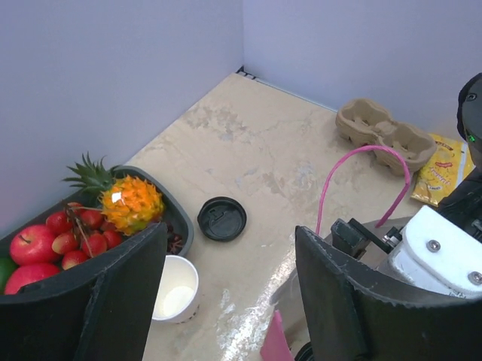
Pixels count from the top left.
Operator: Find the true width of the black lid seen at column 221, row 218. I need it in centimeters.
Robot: roughly 9.2 cm
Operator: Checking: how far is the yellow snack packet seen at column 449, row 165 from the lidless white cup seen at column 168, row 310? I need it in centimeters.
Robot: roughly 63.2 cm
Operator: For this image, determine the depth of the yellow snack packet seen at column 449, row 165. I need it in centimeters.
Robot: roughly 63.1 cm
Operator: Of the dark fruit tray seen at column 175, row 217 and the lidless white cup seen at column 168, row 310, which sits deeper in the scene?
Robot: the dark fruit tray
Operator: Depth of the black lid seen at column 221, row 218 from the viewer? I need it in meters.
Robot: roughly 0.575 m
